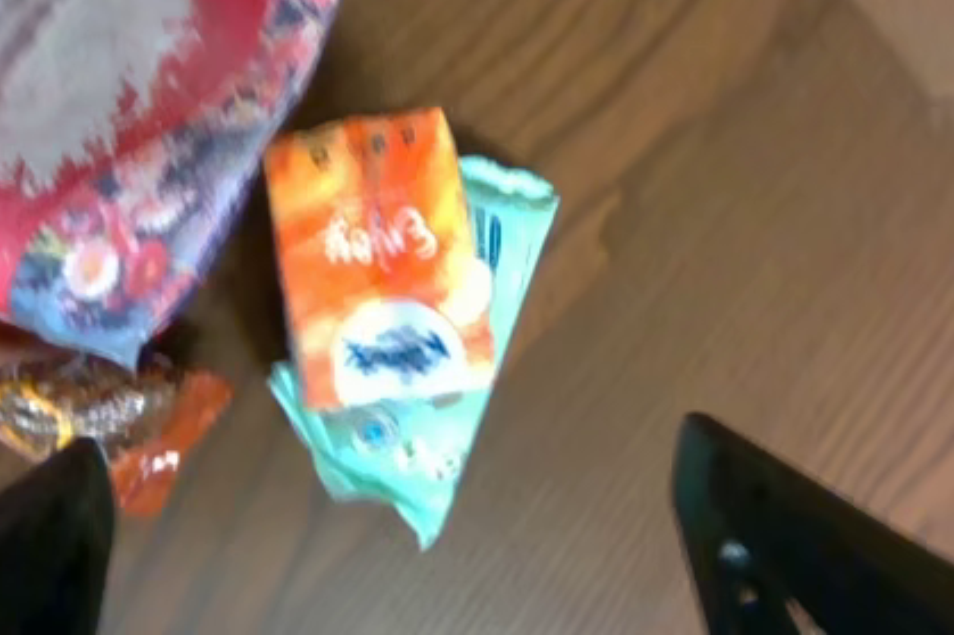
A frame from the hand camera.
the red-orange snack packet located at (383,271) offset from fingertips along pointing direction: 0.097 m.
